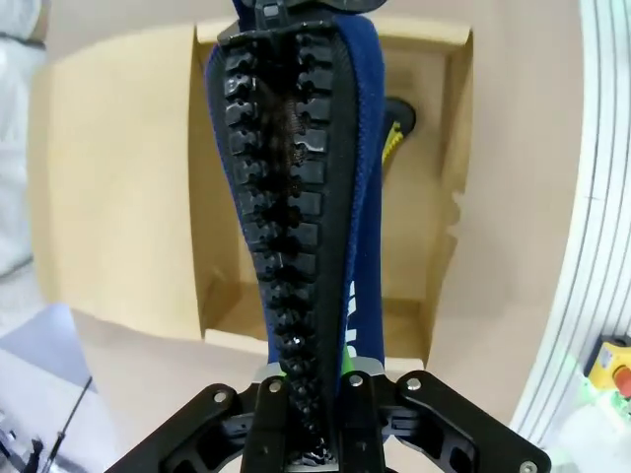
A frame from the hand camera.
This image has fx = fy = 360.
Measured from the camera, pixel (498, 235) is 0.296 m away.
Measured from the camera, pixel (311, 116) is 0.073 m away.
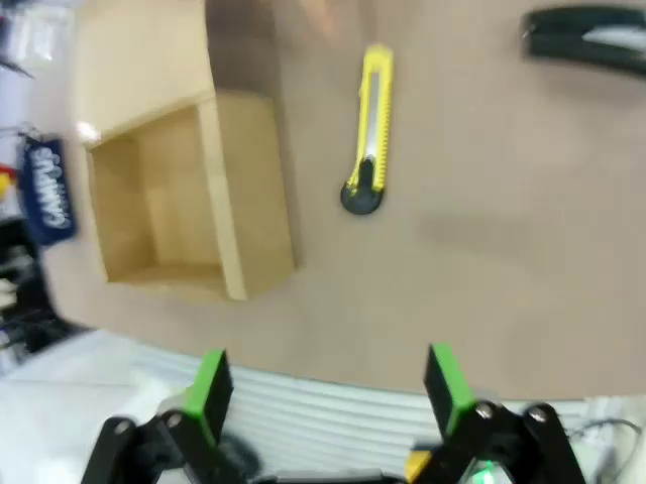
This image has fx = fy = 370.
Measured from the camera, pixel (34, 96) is 0.571 m away.
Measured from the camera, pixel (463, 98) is 0.262 m away.
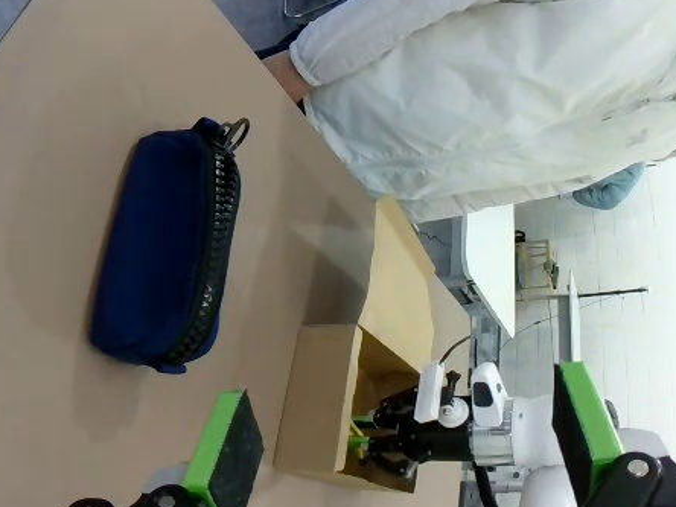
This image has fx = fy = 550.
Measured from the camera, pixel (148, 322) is 0.417 m away.
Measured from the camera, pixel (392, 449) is 0.696 m away.
